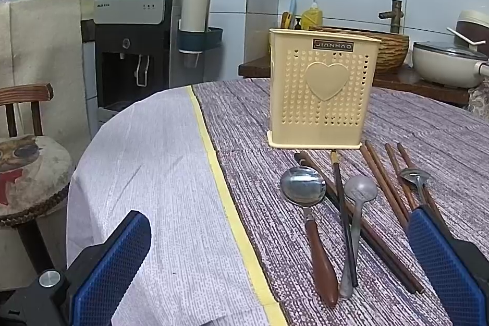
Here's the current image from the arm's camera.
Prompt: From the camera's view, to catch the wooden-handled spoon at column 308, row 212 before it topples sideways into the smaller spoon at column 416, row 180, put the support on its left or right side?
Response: right

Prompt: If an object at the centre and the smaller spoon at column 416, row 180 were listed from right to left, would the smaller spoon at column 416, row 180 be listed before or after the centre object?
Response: before

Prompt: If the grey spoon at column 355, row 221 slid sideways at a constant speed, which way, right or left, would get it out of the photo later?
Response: left

